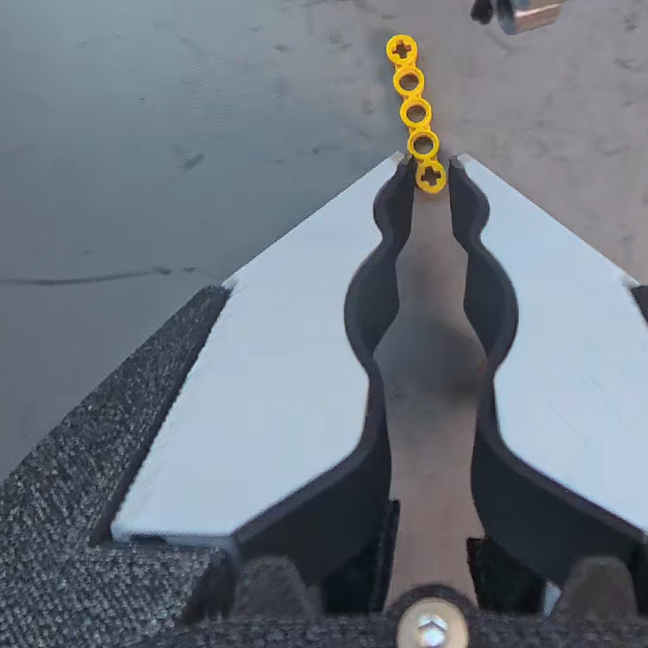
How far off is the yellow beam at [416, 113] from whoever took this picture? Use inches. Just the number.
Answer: 5.9
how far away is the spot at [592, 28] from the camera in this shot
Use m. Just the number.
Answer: 0.141
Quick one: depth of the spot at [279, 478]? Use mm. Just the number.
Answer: 73
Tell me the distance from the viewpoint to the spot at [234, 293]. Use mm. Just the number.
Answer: 98
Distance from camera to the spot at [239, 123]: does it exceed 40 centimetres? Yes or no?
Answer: no
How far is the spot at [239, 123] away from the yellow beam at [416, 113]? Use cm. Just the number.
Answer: 4.4
